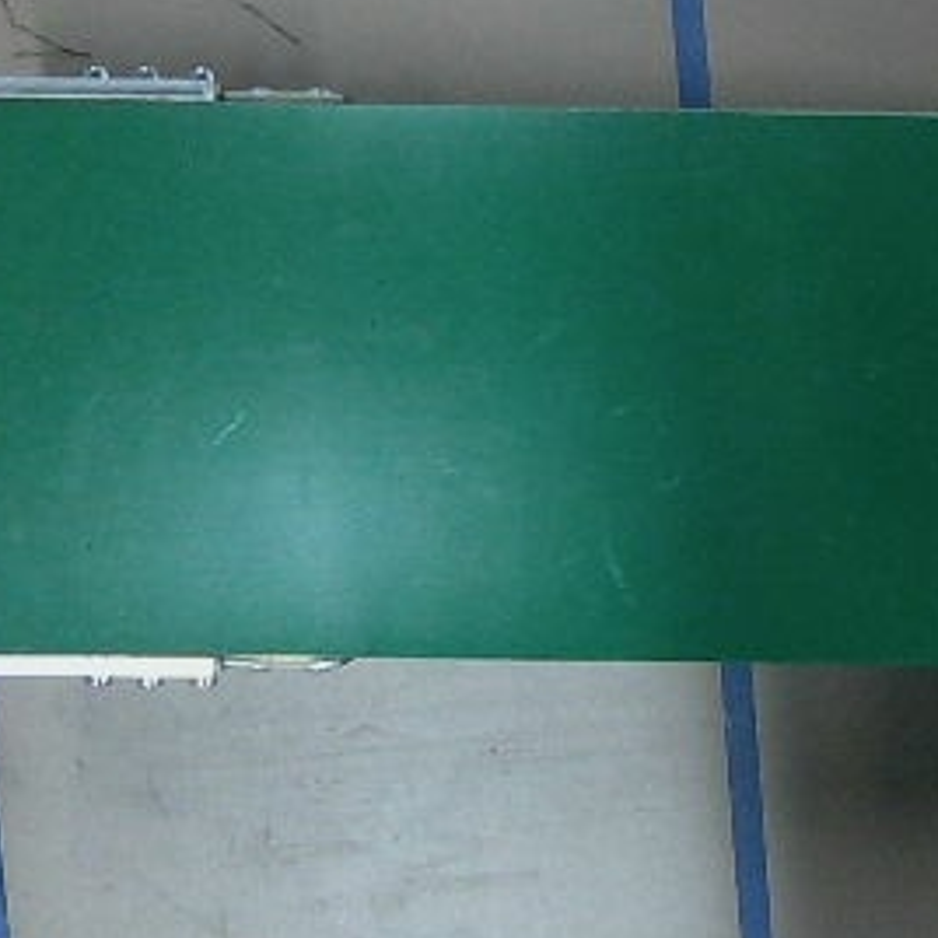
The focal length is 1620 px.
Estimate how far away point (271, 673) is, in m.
0.516
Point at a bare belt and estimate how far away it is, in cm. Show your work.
Pixel: (855, 386)
Opposite edges: (863, 664), (868, 118)
Size in pixels = √((868 - 863)² + (664 - 118)²) = 546 px
Physical size ≈ 15.0 cm
Distance from the camera = focal length × physical size / size in pixels = 1620 × 15.0 / 546 = 44.5 cm
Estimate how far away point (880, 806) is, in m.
0.520
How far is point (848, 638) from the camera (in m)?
0.445
